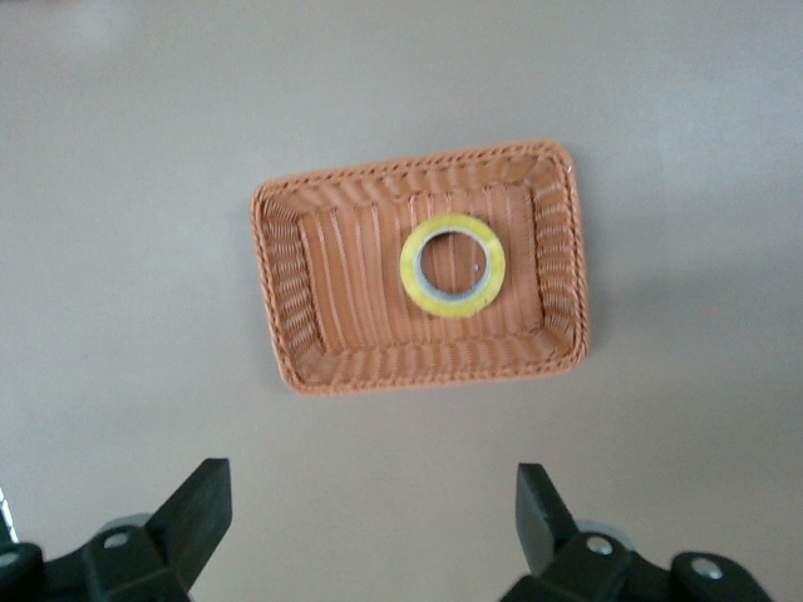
### Right or left: which way to slide the gripper toward the tape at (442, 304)?
Right.

### Right or left: which way to slide the gripper toward the brown basket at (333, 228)?
Left.

### How far in front of the end effector tip, along its axis, is the tape?
37.8 centimeters.

### How far from the camera would you say the brown basket is?
57.9 centimeters.

### How far up or down in the gripper frame must the TCP shift to be aligned with the tape?
3.2 centimeters up.

